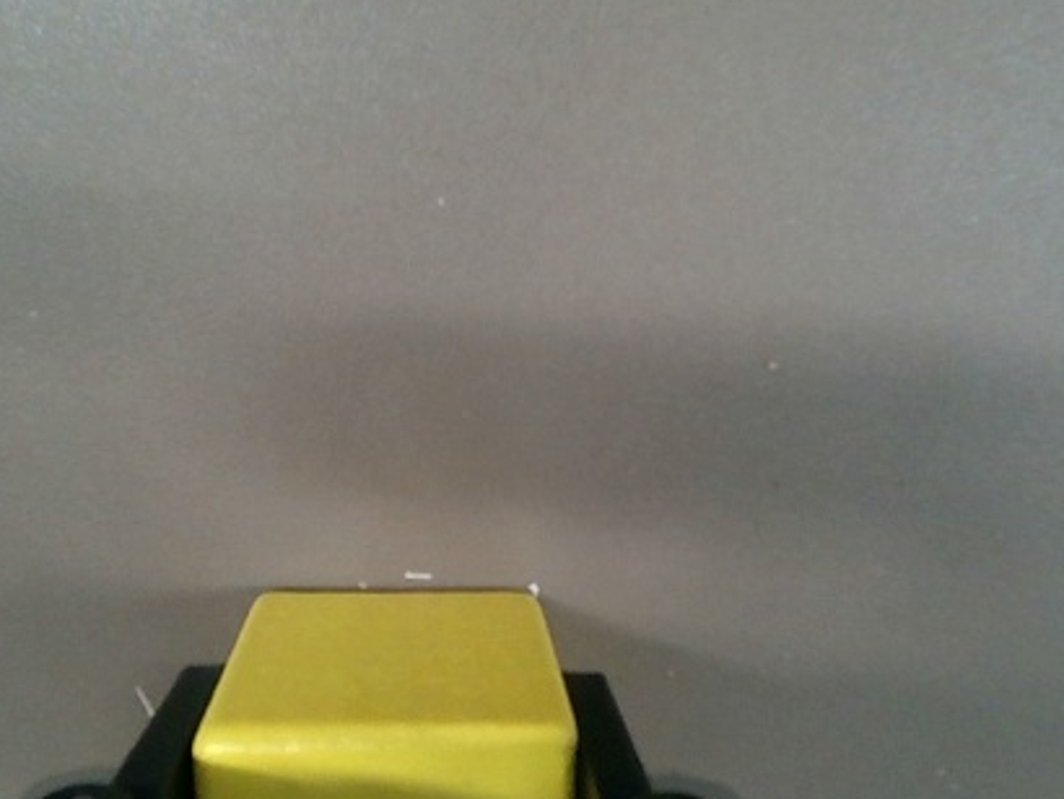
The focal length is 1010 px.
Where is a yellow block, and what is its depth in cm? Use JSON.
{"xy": [385, 753], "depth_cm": 12.5}
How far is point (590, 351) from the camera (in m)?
0.164
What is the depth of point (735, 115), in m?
0.157
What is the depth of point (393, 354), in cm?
16.4
